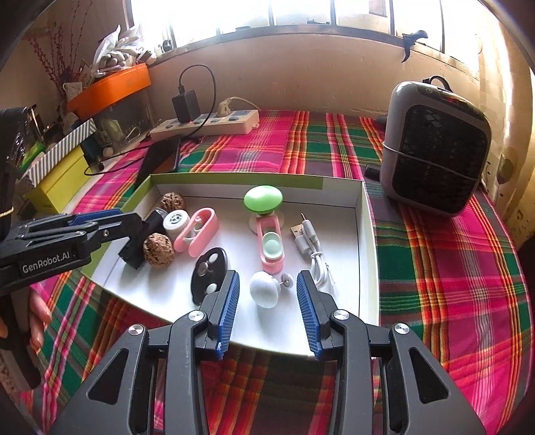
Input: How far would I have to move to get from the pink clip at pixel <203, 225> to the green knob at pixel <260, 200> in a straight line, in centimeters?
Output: Approximately 6 cm.
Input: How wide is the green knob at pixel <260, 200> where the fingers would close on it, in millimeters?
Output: Approximately 33 mm.
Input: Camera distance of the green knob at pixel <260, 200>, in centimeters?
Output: Approximately 17 cm.
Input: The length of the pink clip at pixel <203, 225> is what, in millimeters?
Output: Approximately 46 mm.
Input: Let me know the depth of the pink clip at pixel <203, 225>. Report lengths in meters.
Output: Approximately 0.19 m.
